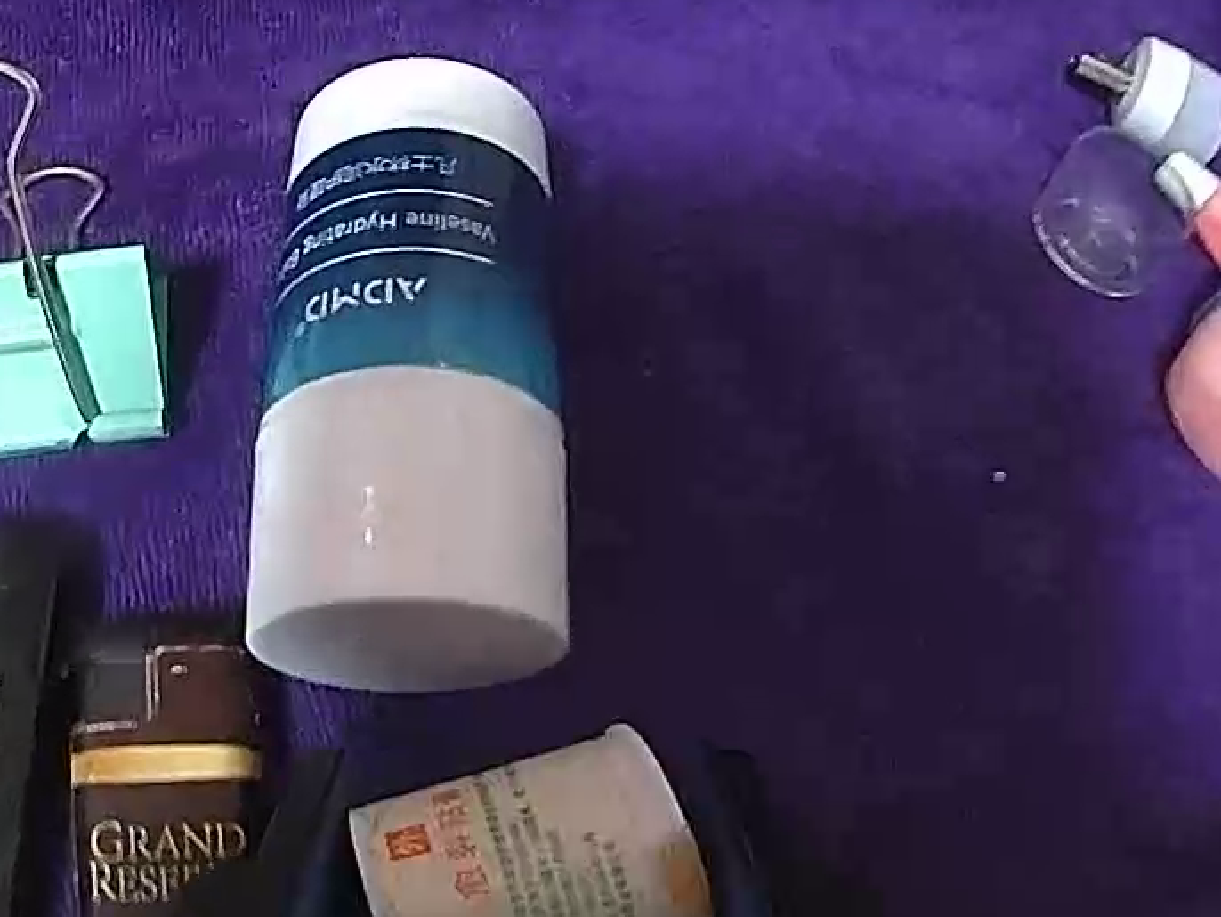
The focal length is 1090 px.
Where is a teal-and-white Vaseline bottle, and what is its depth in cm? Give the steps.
Position in the image: (406, 369)
Edges: (264, 375), (559, 375)
Span in pixels = 559 − 264 = 295 px
Actual span ≈ 3.4 cm
Distance = focal length × actual span ÷ span in pixels = 1090 × 3.4 ÷ 295 = 12.6 cm
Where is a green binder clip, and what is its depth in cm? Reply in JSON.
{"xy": [16, 353], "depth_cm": 13.6}
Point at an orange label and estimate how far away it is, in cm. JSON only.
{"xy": [682, 876], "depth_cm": 10.3}
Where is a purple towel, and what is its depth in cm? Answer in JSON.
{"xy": [718, 15], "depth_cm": 19.0}
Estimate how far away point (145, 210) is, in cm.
16.2
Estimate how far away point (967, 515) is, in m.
0.16
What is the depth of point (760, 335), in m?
0.17
